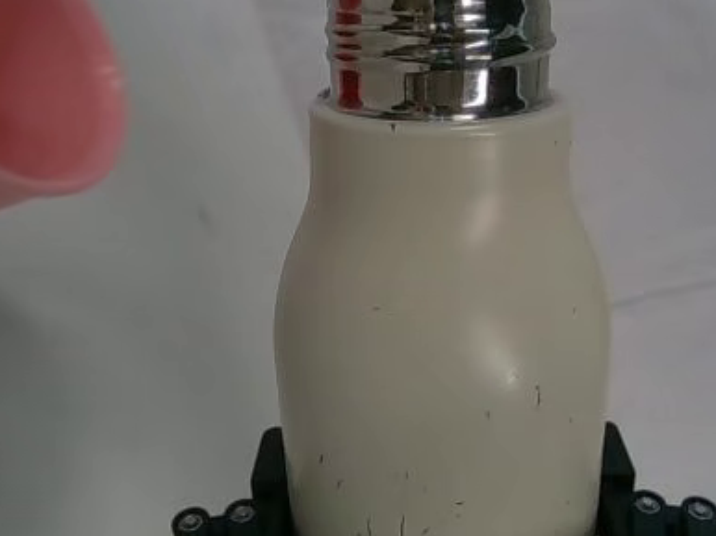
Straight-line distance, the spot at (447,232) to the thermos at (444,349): 0.019 m.
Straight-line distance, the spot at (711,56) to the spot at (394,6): 0.453 m.
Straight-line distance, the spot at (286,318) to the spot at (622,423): 0.439 m.
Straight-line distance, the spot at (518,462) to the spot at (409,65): 0.072 m.
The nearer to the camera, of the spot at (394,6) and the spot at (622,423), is the spot at (394,6).
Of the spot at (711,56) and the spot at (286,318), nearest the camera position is the spot at (286,318).
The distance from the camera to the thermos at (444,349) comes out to 0.122 m.
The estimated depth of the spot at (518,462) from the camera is 0.130 m.
